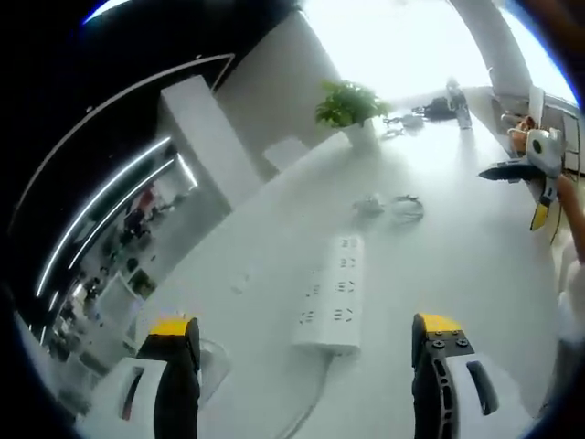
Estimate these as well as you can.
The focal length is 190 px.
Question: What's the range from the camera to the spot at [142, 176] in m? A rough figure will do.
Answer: approximately 3.0 m

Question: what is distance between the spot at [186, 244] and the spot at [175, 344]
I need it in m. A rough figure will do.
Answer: approximately 1.2 m

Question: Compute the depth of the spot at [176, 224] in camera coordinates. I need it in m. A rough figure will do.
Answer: approximately 1.0 m

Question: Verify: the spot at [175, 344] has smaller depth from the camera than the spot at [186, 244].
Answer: yes

